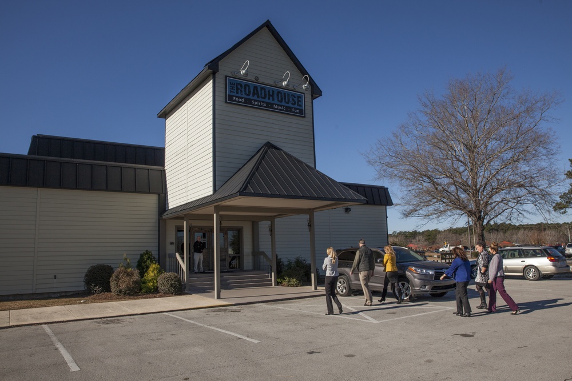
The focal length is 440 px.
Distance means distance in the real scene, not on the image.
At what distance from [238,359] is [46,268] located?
491 inches

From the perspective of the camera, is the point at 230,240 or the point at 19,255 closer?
the point at 19,255

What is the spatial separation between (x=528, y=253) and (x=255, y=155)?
12984mm

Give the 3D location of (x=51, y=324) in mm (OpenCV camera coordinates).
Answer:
(-5394, 3075, 10031)

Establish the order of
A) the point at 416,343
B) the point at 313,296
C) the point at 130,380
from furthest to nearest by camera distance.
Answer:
the point at 313,296 → the point at 416,343 → the point at 130,380

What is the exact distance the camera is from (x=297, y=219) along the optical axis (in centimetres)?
2042

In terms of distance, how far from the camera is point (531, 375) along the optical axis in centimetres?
557

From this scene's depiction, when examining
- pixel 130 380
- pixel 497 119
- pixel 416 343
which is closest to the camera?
pixel 130 380

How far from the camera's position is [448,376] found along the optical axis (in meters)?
5.61

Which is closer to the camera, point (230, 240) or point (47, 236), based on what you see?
point (47, 236)

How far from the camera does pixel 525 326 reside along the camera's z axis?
8.63 metres

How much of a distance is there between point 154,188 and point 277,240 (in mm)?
5783

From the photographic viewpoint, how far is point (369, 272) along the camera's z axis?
12.0 meters

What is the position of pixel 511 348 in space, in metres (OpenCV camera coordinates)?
(3.56, 2.51, 6.91)

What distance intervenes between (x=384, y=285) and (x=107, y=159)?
57.3ft

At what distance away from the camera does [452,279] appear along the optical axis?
1265 centimetres

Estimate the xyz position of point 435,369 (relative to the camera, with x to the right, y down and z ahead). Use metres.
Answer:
(2.02, 2.43, 5.91)

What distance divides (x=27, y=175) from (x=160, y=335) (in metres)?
10.8

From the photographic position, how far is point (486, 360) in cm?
632

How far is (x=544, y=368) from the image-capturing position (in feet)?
19.2

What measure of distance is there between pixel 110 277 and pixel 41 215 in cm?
364

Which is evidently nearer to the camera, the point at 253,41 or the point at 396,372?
the point at 396,372

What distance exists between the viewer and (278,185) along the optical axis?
1382 cm
